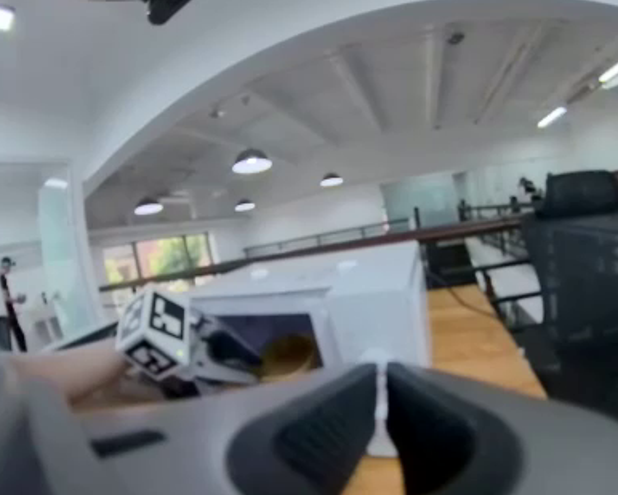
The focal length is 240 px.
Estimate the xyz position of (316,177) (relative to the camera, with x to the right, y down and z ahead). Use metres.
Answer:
(0.150, -1.908, 6.513)

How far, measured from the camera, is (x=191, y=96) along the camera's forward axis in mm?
1539

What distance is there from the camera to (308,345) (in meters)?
0.447

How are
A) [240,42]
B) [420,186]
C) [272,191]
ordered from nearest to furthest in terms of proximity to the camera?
[240,42] < [420,186] < [272,191]

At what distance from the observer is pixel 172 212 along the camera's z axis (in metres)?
6.067

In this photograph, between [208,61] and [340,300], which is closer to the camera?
[340,300]

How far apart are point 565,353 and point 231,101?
4871 mm

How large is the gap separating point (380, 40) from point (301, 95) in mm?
1774

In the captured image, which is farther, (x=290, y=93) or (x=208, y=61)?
(x=290, y=93)

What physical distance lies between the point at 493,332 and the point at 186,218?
7006 mm

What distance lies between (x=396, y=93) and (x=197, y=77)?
413.3cm

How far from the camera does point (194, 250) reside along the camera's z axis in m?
7.268

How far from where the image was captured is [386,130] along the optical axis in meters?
5.633

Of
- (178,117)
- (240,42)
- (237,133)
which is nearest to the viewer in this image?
(240,42)

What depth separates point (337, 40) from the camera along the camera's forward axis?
1137 millimetres

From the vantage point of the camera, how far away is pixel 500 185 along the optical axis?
14.745 feet

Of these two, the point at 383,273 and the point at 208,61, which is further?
the point at 208,61

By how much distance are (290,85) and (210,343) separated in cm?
447.3

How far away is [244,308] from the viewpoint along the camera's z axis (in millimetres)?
337

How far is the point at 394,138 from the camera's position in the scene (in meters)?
5.571

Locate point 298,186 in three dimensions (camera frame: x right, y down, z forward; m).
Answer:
(-0.321, -1.677, 6.734)

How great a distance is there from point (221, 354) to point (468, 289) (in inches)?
32.34

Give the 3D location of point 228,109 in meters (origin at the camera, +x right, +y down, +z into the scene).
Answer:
(-1.508, -2.355, 4.013)
